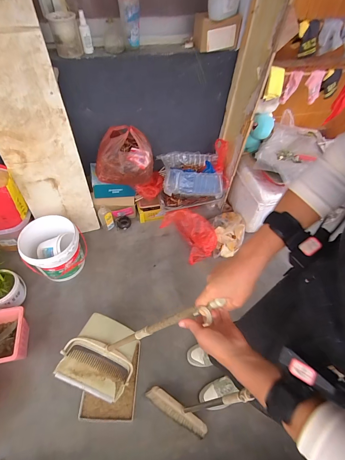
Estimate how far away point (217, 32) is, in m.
1.034
